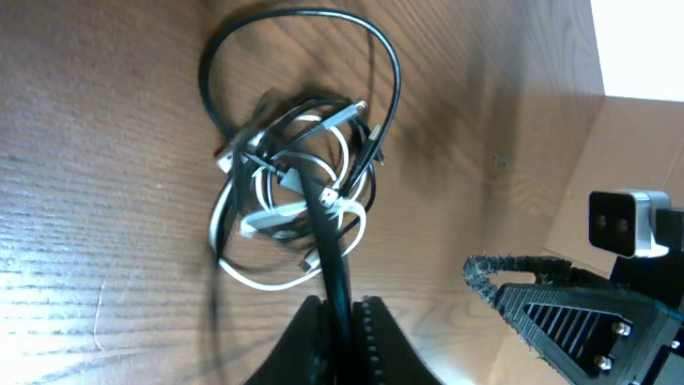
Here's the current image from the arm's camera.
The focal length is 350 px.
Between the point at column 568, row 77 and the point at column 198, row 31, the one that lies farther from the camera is the point at column 568, row 77.
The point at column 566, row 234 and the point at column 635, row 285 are 0.734 m apart.
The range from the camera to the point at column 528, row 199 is 0.661 m.
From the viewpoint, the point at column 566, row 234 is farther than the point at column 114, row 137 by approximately 0.694 m.
